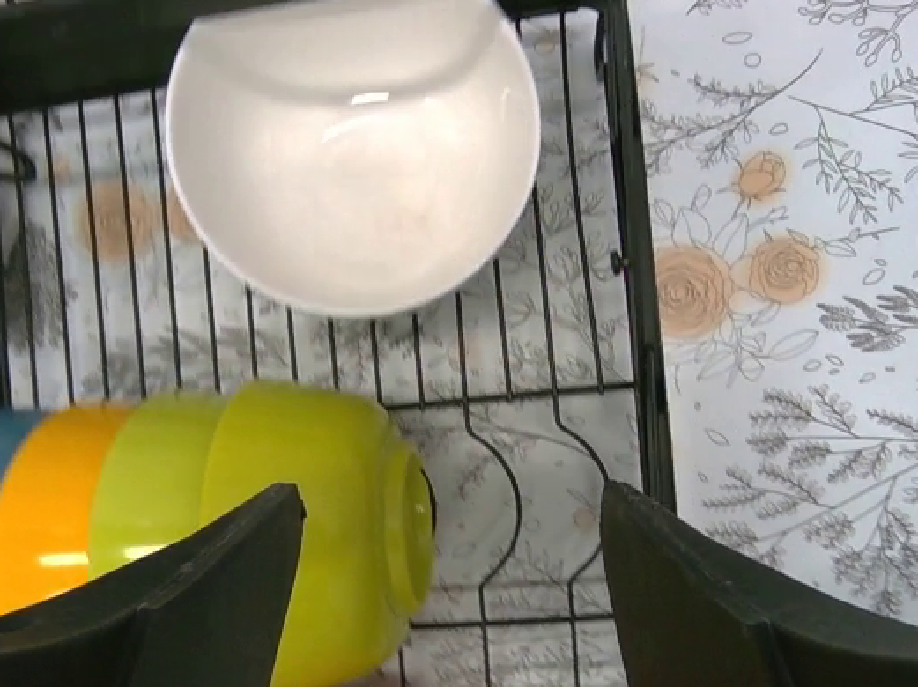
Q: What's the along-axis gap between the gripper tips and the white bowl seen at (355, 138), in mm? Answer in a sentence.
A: The white bowl seen at (355, 138) lies ahead of the gripper tips, along the gripper axis, by 195 millimeters.
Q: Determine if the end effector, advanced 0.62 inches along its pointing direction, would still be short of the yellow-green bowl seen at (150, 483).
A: Yep.
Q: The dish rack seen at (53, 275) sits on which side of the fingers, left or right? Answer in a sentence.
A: With the gripper as reference, the dish rack seen at (53, 275) sits to the left.
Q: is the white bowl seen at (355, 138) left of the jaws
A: Yep.
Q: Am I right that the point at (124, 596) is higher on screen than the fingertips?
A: Nope.
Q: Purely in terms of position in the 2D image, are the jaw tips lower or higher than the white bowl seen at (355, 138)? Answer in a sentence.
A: The jaw tips are lower in the 2D image.
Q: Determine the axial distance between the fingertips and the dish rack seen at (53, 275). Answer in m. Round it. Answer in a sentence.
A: The remaining forward travel before the fingers are even with the dish rack seen at (53, 275) is 0.18 meters.
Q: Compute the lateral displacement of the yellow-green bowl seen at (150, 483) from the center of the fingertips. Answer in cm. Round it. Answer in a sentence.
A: Relative to the jaws, the side-to-side position of the yellow-green bowl seen at (150, 483) is 9 centimeters to the left.
